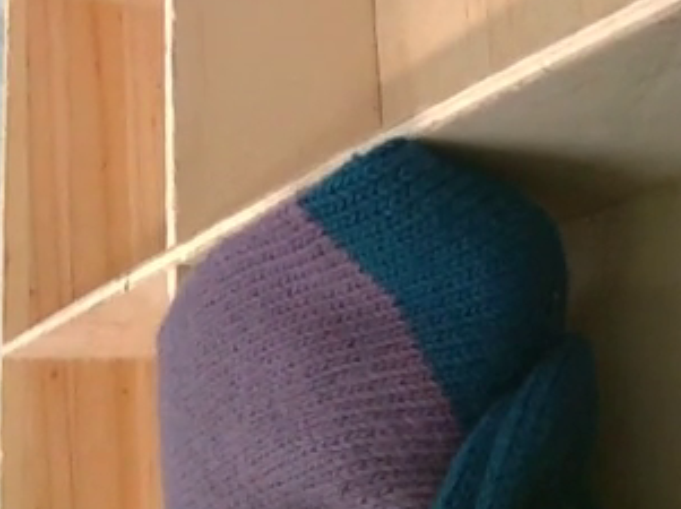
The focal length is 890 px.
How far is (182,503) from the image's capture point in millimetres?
118

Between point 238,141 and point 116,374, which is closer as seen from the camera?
point 238,141

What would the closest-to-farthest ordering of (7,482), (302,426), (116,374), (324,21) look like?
(302,426)
(324,21)
(7,482)
(116,374)

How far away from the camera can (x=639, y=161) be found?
0.382 feet

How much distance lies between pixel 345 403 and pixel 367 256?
1.7 cm

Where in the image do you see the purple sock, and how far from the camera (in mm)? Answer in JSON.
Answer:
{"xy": [290, 410], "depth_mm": 103}

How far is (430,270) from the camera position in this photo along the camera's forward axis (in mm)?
102

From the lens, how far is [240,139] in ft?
0.540

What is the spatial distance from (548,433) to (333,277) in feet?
0.101

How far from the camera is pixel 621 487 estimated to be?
0.423ft

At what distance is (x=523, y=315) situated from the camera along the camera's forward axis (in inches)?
3.98

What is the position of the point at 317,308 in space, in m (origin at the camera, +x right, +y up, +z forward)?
(-0.002, -0.006, 0.105)

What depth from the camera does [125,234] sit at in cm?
26.5

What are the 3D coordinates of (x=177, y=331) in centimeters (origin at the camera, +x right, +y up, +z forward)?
(-2.2, -1.0, 12.3)

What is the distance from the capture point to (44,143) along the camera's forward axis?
257 mm

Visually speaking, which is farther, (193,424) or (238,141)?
(238,141)

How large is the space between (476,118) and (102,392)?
0.180m

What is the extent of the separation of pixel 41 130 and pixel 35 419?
0.265ft
